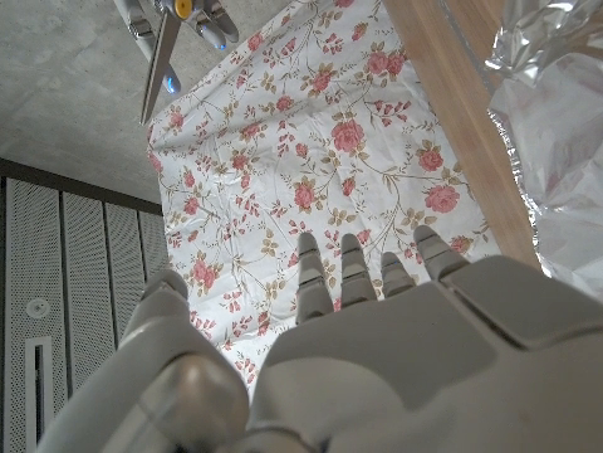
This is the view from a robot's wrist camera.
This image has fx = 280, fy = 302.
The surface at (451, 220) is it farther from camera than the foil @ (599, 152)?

yes

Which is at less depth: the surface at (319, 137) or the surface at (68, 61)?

the surface at (319, 137)

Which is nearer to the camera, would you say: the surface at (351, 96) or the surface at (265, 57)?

the surface at (351, 96)

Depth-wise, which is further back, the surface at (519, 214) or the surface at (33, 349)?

the surface at (33, 349)

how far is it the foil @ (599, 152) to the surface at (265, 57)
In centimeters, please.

89.1 cm

